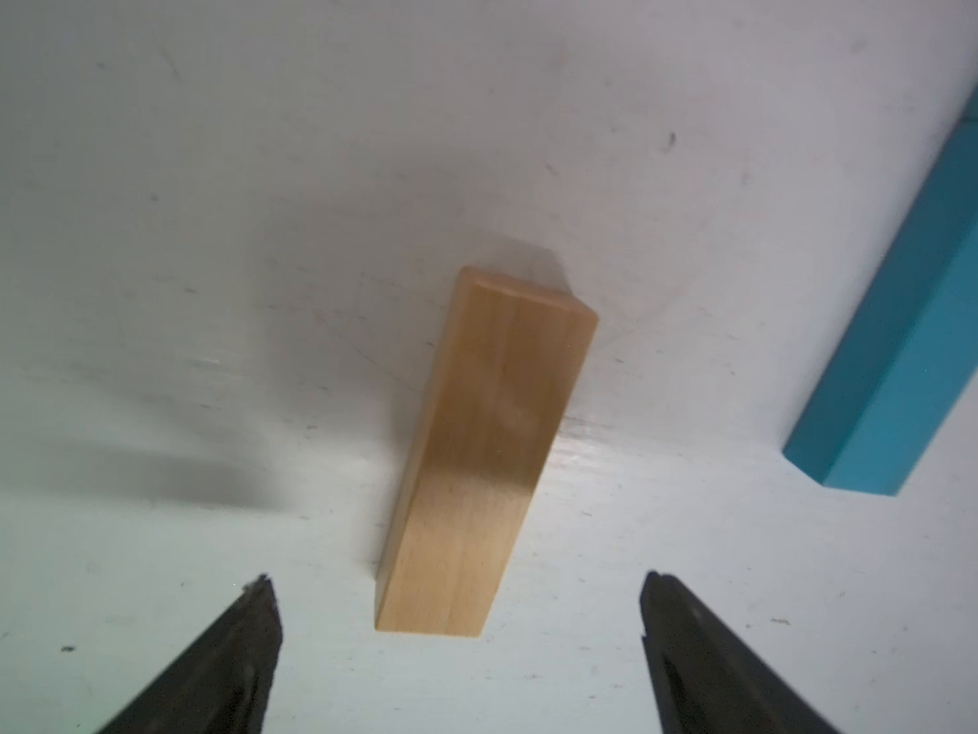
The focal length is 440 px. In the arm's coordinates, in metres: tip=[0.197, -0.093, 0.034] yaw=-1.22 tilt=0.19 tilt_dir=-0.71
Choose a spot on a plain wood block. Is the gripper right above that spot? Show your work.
Plain wood block: pixel (487, 451)
Spot straight below the gripper: (459, 539)
Offset right in the image ≈ 0.007 m
Offset up in the image ≈ 0.024 m
Image right, in the arm's axes = (cos(yaw), sin(yaw)) = (cos(-1.22), sin(-1.22)) = (0.344, -0.939)
Image up, in the arm's axes = (-sin(yaw), cos(yaw)) = (0.939, 0.344)
Move = offset right × image right + offset up × image up = 0.007 × (0.344, -0.939) + 0.024 × (0.939, 0.344) = (0.025, 0.002) m
Goal = tip + move = (0.197, -0.093) + (0.025, 0.002) = (0.222, -0.091) m
Length of the move = √(0.025² + 0.002²) = 0.025 m
Lined up (within 0.02 m)? 0.025 ≥ 0.02, so no
